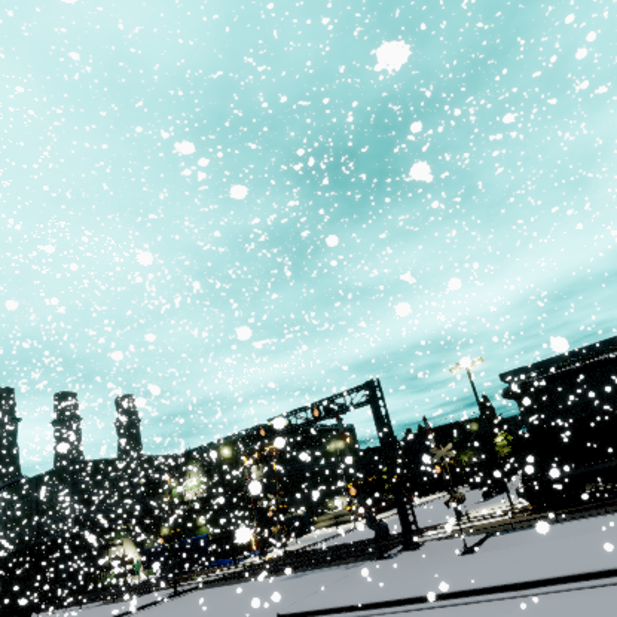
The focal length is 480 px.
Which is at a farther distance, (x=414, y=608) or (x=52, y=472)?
(x=52, y=472)

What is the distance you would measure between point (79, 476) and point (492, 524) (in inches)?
2045

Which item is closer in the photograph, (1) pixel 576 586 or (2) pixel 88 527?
(1) pixel 576 586

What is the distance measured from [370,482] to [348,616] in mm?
9477

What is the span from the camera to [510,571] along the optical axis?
13053 millimetres

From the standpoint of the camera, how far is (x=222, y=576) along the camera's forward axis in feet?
109

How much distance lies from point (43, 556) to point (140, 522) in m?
11.2

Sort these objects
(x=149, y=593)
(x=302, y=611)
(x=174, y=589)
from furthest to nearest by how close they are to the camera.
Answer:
1. (x=149, y=593)
2. (x=174, y=589)
3. (x=302, y=611)

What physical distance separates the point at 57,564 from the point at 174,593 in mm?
31128

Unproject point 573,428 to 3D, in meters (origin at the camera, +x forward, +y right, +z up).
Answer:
(24.66, 14.72, -6.78)

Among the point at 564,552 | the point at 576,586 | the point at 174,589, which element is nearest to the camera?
the point at 576,586

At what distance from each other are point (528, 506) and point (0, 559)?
6844 cm

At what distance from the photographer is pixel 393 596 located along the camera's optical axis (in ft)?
45.0

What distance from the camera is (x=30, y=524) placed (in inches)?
2422

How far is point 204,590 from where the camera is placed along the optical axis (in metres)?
29.9

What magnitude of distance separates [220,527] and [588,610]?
1997 inches

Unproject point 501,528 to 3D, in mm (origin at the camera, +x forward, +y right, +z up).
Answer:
(21420, 9378, -10715)

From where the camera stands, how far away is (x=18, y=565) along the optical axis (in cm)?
5181

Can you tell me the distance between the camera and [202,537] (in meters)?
43.7

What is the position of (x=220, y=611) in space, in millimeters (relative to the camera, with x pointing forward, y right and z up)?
(20795, -3862, -13756)

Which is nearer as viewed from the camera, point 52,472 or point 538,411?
point 538,411

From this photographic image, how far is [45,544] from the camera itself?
56085 millimetres

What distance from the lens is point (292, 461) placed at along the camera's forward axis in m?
65.8
